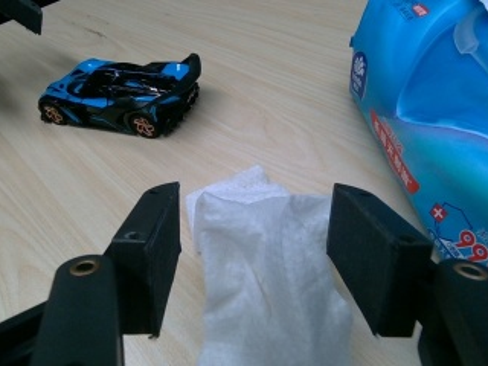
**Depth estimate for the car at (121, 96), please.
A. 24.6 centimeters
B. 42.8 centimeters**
A. 24.6 centimeters

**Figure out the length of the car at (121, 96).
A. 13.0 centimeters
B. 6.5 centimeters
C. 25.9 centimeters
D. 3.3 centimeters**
A. 13.0 centimeters

